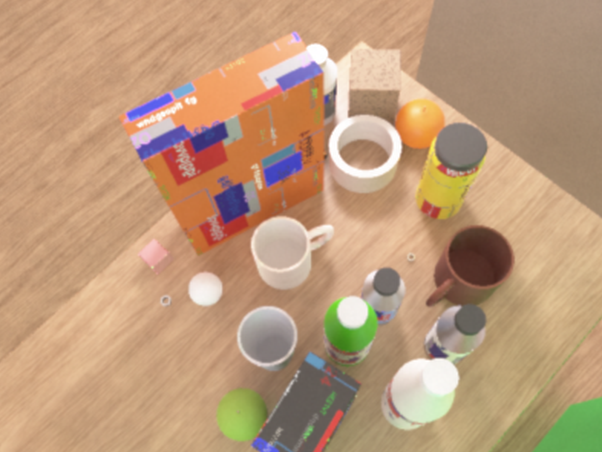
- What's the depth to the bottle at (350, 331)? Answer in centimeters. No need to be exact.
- 61 cm
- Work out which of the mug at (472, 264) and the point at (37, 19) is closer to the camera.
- the mug at (472, 264)
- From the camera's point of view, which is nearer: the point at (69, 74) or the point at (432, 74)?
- the point at (432, 74)
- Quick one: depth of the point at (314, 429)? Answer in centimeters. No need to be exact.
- 56 cm
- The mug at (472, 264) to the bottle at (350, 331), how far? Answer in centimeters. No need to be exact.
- 25 cm
